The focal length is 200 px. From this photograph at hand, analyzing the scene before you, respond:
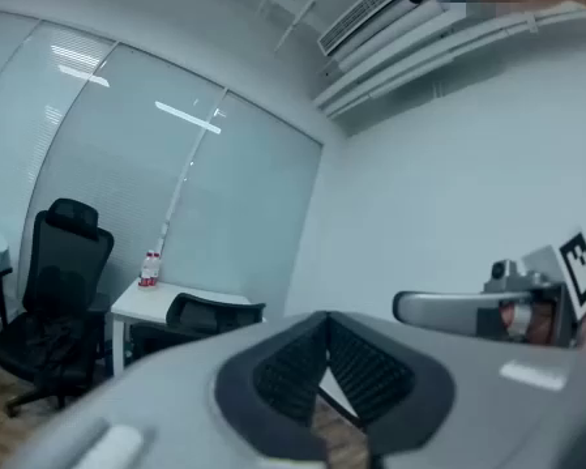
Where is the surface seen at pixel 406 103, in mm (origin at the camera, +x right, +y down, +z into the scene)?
(963, -1120, 1311)

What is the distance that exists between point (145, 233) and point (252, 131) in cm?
108.4

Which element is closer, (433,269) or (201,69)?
(433,269)

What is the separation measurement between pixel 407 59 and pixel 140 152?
6.460 feet

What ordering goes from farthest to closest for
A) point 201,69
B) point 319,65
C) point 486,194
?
point 319,65 → point 201,69 → point 486,194

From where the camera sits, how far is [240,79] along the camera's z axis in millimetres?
1350

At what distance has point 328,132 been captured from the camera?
5.838 ft

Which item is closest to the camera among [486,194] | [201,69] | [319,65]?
[486,194]

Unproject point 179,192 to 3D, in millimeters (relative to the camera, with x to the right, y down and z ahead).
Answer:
(-783, -273, 1251)

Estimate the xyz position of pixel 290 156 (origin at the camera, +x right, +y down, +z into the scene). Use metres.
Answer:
(-0.030, -0.675, 1.617)

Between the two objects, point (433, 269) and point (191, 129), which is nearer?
point (433, 269)

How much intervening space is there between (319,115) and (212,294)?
181.9 centimetres

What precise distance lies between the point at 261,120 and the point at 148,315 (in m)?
1.531

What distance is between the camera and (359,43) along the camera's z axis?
1.012 meters

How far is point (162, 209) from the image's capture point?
120.8 cm

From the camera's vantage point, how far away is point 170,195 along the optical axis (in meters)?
1.226

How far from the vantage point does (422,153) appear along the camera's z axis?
1119mm

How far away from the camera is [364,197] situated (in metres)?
1.476

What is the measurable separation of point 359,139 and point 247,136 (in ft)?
3.481

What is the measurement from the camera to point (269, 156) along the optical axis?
60.33 inches

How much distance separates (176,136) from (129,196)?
517 millimetres

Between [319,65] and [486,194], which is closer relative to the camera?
[486,194]

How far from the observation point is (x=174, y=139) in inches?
47.10
